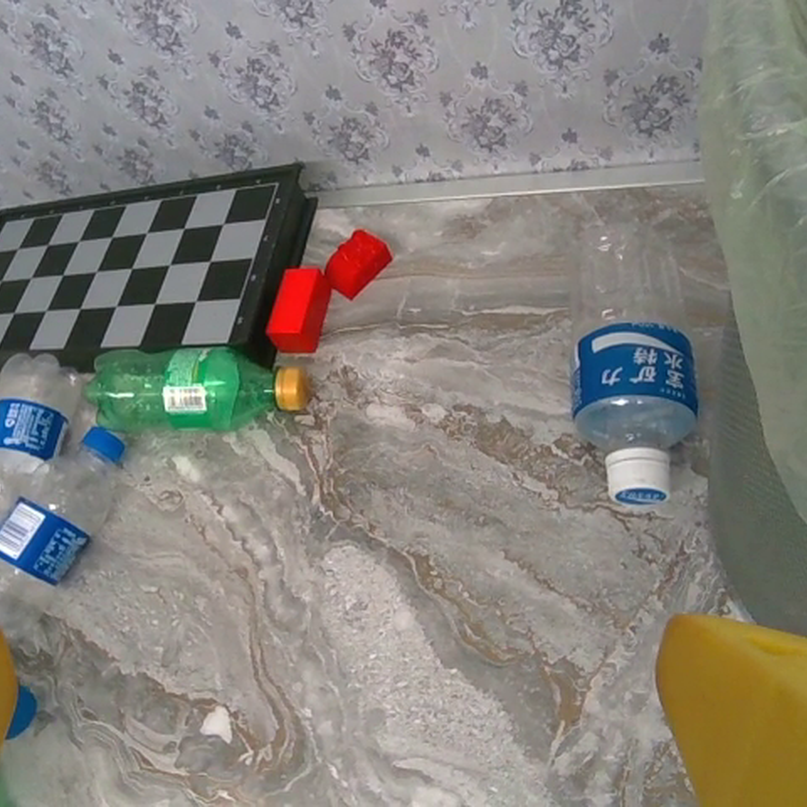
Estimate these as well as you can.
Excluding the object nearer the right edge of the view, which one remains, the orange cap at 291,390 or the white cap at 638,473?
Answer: The orange cap
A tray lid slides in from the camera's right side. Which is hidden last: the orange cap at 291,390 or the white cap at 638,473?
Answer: The orange cap
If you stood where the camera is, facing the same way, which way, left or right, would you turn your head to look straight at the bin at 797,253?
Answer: Right
